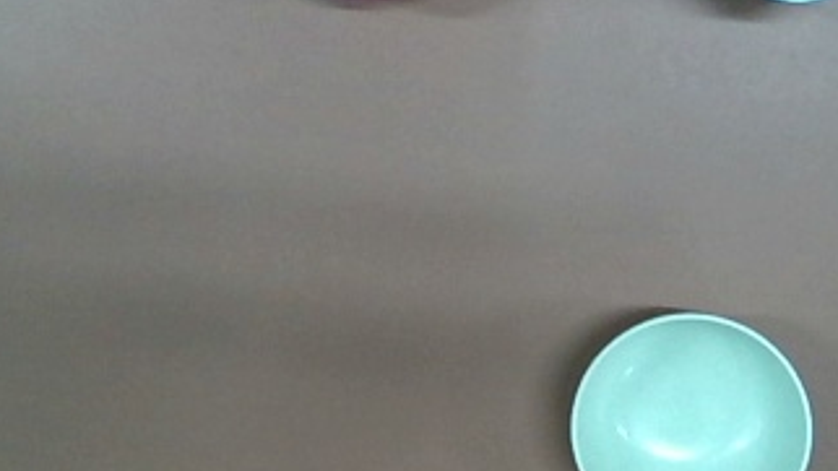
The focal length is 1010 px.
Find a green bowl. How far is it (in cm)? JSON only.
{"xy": [693, 409], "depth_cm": 61.5}
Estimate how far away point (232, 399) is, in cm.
64.5
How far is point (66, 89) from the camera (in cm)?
64.2
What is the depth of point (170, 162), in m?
0.639
